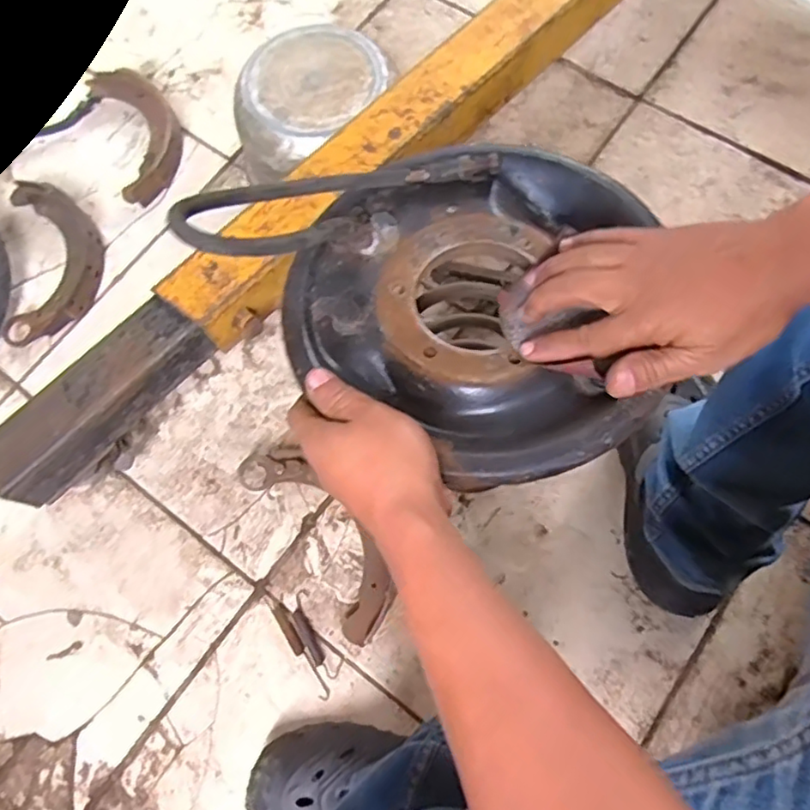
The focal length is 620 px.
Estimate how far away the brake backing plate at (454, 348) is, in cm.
42.3
